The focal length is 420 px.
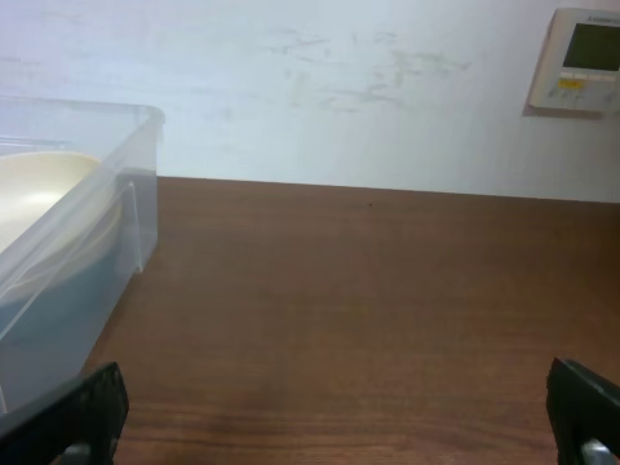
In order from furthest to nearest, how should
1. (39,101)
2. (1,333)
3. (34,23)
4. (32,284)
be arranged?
(34,23) > (39,101) > (32,284) > (1,333)

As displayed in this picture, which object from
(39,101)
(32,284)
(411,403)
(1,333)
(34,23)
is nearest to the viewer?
(1,333)

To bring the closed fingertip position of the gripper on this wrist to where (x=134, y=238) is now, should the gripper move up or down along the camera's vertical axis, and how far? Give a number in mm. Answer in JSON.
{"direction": "up", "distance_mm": 29}

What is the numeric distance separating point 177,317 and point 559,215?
0.55 meters

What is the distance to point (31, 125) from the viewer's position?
41.0 centimetres

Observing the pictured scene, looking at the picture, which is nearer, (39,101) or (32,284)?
(32,284)

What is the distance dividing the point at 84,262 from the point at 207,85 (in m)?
0.34

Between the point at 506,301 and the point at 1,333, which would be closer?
the point at 1,333

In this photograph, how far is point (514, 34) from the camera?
0.53 meters

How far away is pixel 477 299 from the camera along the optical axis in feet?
1.35

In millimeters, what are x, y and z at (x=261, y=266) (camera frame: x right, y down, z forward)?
(-49, 35, 435)

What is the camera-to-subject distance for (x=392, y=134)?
598 millimetres

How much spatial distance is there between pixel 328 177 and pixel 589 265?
35.8cm

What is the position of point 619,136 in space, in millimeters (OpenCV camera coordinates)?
(464, -144, 604)

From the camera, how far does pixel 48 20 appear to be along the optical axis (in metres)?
0.52

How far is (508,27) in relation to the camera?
1.741 ft

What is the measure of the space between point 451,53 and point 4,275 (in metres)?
0.55

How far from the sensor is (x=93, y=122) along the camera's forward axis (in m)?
0.41

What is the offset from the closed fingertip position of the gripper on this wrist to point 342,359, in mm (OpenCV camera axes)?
(23, 66, 236)

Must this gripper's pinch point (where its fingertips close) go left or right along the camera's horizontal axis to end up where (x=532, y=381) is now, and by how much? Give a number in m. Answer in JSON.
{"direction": "right", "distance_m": 0.172}

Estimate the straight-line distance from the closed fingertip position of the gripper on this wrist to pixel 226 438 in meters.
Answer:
0.20

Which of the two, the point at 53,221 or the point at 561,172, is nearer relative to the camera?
the point at 53,221

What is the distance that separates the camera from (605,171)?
2.070 feet

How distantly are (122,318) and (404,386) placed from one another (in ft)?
0.78

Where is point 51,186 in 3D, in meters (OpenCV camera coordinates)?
(-0.246, -0.044, 0.407)

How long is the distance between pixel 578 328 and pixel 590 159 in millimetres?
362

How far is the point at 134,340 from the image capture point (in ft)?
1.10
